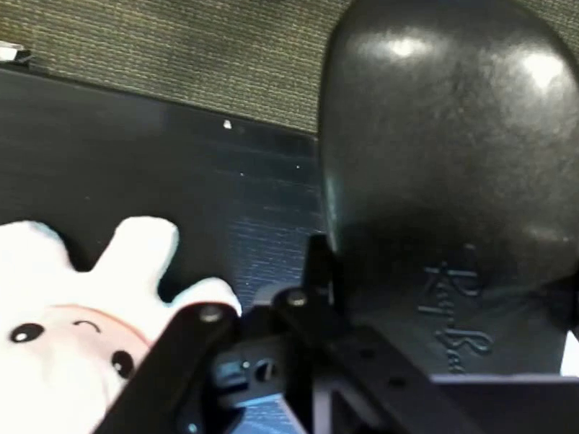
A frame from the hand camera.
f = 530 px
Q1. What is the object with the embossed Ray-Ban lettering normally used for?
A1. Storing glasses or sunglasses

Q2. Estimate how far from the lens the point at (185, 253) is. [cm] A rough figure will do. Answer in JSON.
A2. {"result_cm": 31}

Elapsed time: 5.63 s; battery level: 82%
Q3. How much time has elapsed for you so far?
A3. 5.63 s

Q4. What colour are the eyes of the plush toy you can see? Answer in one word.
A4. Black

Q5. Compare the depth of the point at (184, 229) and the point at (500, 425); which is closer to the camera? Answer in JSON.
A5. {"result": "point at (500, 425)"}

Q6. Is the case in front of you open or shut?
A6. The case is shut.

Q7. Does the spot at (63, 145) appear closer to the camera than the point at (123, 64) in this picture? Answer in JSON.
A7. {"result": true}

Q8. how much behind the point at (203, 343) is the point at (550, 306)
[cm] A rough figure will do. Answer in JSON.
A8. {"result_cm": 4}

